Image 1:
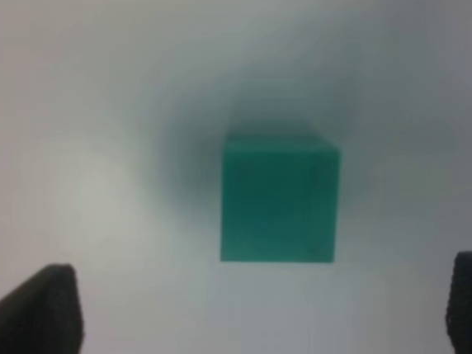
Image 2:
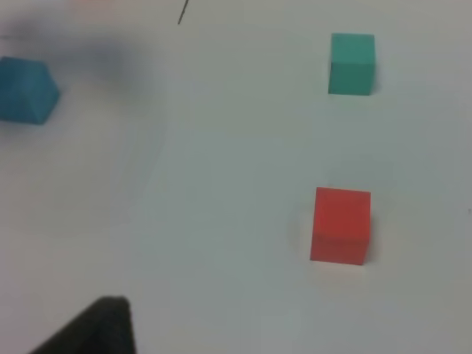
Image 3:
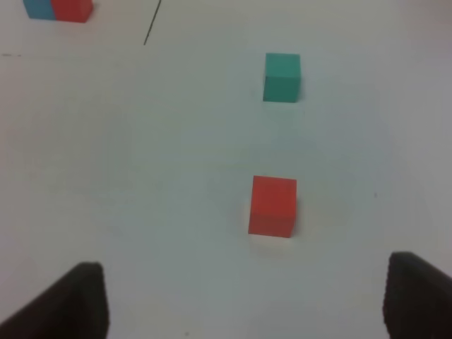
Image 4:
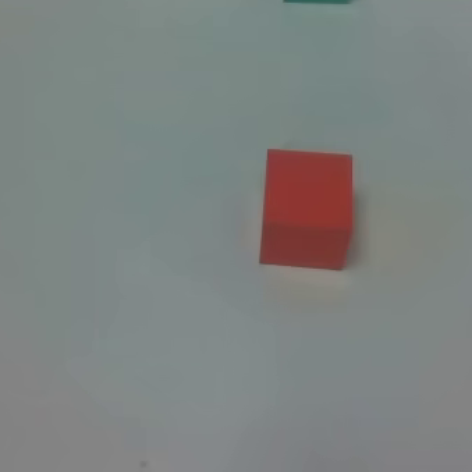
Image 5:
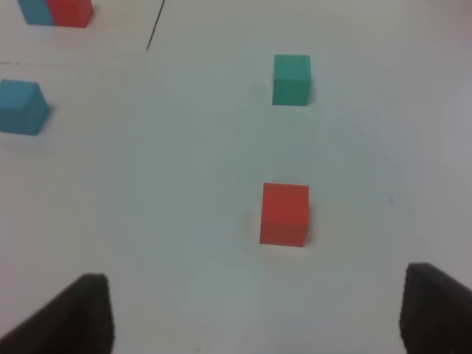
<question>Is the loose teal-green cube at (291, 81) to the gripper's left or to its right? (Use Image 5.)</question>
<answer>That's right.</answer>
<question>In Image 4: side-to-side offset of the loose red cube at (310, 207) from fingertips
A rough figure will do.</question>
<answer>Probably 0.05 m right.</answer>
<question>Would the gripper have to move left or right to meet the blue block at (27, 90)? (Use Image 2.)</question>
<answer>Pretty sure it's left.</answer>
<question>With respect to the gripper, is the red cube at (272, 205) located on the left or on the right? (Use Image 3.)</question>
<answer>That's right.</answer>
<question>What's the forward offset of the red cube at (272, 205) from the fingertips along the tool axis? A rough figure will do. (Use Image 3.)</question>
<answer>It's 0.24 m.</answer>
